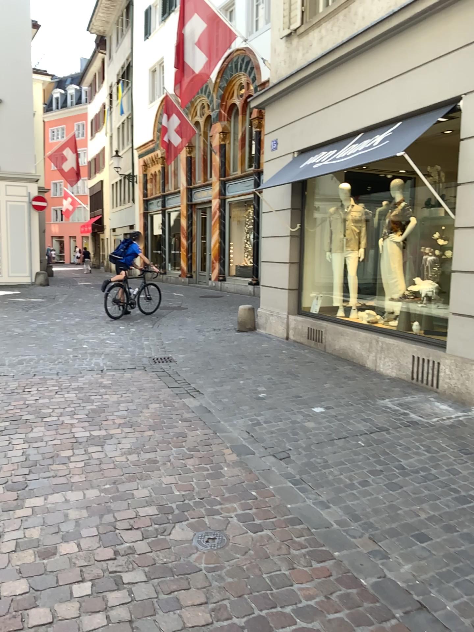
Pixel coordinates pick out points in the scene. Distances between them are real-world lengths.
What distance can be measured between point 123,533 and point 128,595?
483 mm

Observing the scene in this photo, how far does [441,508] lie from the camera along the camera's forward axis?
308cm

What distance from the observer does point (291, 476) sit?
3.48 m

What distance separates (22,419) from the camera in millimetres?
4348

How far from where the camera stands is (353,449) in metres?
3.92

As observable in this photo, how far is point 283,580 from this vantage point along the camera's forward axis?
2.39 meters

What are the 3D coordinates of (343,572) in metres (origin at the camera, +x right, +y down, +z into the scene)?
(0.49, 1.21, 2.48)

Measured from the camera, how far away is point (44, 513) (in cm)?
287

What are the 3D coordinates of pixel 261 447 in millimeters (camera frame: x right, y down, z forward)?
(178, 997, 3971)

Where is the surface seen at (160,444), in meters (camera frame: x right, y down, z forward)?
(-0.58, 0.97, 3.94)

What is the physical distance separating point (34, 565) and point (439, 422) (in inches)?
130

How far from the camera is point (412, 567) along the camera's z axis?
2531 millimetres

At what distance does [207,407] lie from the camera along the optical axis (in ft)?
16.0

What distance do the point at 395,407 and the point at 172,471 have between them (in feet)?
7.47

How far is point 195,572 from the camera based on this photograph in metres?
2.40

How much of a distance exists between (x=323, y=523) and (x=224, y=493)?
2.05 feet
